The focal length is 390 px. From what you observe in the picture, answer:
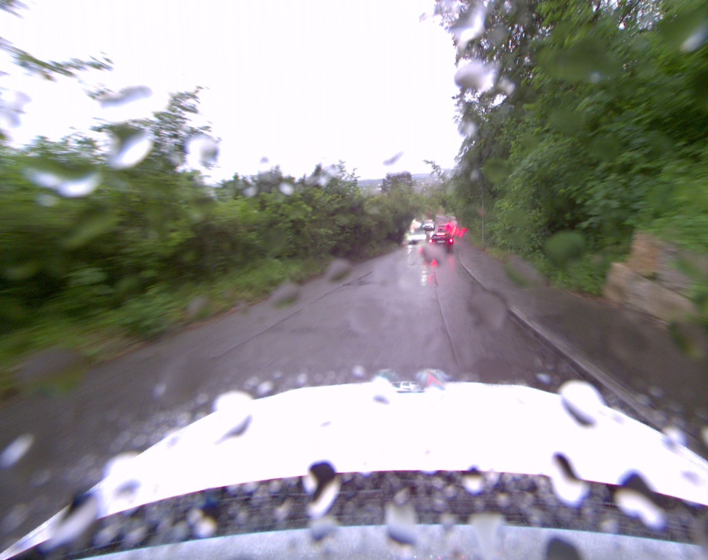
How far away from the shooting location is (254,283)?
9415 mm

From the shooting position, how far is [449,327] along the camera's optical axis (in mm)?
6099

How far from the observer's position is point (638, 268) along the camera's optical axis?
18.4ft

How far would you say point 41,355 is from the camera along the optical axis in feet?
15.8

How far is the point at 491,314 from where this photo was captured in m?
6.99

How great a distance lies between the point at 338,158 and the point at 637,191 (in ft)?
47.0

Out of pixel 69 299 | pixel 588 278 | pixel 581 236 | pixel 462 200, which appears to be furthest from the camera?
pixel 462 200

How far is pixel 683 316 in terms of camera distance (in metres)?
4.34

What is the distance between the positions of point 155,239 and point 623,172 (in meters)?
8.68

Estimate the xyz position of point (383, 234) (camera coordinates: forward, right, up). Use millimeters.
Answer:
(27369, 2223, 3252)

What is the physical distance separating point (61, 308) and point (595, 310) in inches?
304

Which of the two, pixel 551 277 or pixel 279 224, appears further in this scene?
pixel 279 224

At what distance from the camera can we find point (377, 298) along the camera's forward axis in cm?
884

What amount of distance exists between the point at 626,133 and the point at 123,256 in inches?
374

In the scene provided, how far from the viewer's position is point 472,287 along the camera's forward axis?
10.2 m

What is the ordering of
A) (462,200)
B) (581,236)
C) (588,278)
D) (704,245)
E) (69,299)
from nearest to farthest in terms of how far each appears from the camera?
(704,245), (69,299), (588,278), (581,236), (462,200)

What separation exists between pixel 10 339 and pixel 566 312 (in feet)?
23.7

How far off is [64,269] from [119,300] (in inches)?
41.5

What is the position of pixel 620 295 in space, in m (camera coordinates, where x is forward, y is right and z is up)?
(6.16, 4.60, -0.27)

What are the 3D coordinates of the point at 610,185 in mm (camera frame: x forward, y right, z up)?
(6836, 5051, 1816)

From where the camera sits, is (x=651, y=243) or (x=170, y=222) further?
(x=170, y=222)

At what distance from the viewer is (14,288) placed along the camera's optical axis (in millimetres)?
4987

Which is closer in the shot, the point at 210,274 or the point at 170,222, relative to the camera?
the point at 170,222
